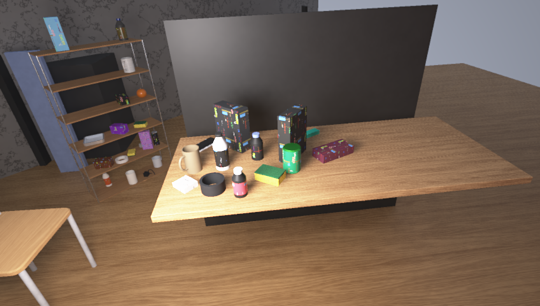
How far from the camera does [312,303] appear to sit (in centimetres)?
156.8

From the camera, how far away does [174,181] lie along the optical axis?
3.744 ft

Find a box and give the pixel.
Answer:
(292, 127)

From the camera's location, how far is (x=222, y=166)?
1224mm

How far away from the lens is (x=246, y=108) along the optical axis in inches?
50.71

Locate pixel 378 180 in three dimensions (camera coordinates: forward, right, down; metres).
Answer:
(1.121, 0.421, 0.107)

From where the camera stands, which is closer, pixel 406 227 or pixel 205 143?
pixel 205 143

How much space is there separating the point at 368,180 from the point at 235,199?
51.7 centimetres

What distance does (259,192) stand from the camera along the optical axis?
1.092m

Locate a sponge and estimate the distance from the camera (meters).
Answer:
(270,174), 1.122 meters

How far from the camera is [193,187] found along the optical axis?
1.130 meters

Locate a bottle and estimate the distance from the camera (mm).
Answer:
[256,147], 1261 mm

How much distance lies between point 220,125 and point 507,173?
47.42 inches

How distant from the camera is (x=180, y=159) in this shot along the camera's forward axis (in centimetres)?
116.8

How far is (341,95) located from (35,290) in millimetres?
1868

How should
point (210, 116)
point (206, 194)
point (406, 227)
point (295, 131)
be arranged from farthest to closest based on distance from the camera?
point (406, 227) > point (210, 116) > point (295, 131) > point (206, 194)

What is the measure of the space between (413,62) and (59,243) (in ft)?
8.589

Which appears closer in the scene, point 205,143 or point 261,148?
point 261,148

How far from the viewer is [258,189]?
1.107 m

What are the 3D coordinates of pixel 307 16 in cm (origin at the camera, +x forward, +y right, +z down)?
(150.4, 19.7, -71.0)
